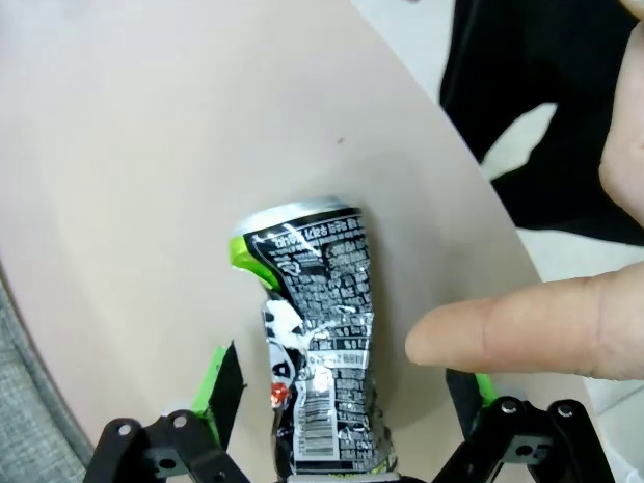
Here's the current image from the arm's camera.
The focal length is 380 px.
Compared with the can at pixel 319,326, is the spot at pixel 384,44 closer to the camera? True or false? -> False
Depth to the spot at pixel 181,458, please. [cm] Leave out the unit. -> 7.9
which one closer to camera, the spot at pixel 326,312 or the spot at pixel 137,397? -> spot at pixel 326,312
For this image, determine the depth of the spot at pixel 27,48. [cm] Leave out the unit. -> 19.9
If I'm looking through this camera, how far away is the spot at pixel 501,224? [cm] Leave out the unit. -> 15.3
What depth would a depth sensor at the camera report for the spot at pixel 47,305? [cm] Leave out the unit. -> 18.9
